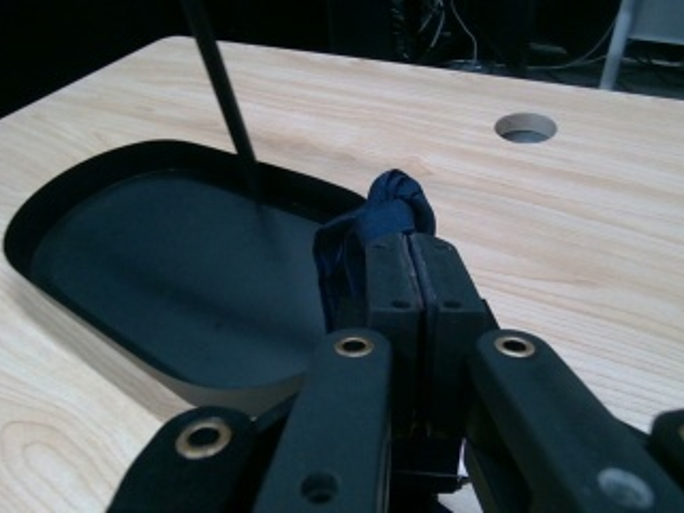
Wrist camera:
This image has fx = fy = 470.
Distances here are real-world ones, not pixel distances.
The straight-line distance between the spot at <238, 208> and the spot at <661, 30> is 144.9 cm.
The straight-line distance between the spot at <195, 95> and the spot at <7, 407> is 36.6 cm.
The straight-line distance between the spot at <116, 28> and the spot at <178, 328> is 104.9 cm.
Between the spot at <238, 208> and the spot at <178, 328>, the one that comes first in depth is the spot at <178, 328>.
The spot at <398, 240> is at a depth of 11.0 cm.
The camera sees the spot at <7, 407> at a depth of 26.2 cm.
